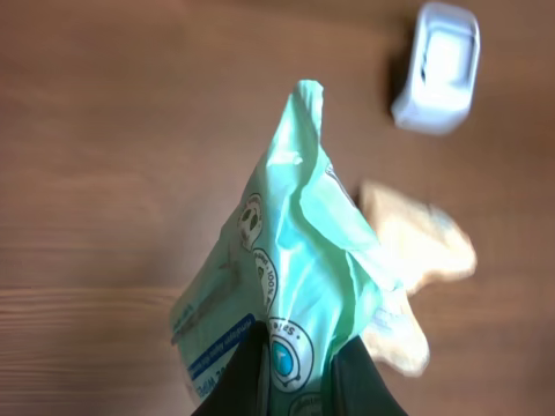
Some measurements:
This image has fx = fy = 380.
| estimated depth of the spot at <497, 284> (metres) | 0.495 |
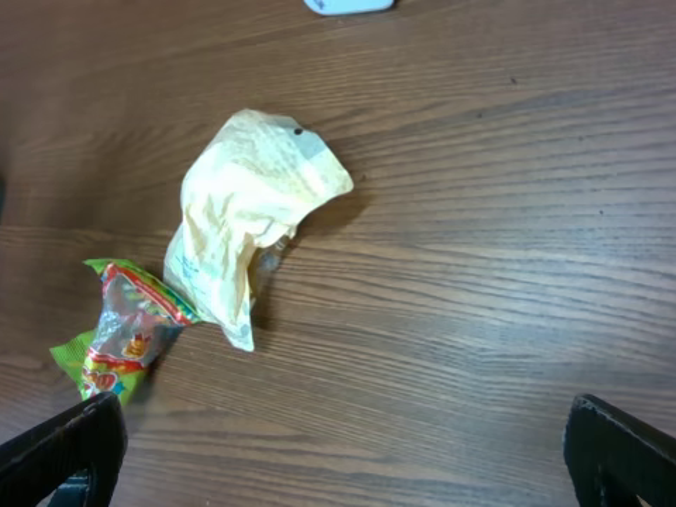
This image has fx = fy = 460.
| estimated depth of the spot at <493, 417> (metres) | 0.319 |
